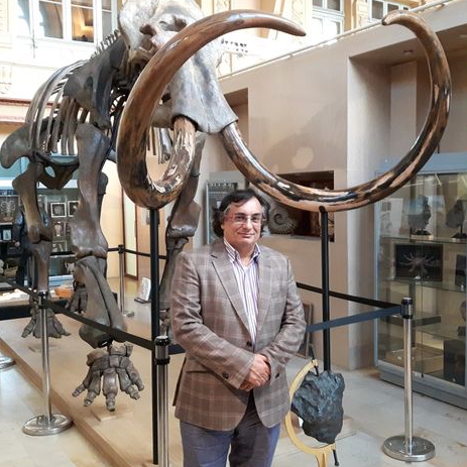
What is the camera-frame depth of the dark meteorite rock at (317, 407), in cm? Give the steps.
Edges: (324, 370), (324, 443)
True span across the view ~ 35.6 cm
Span in the image = 443 - 370 = 73 px
Focal length ~ 570 px
Depth = focal length * true span / span in the image = 570 * 35.6 / 73 = 278.0 cm
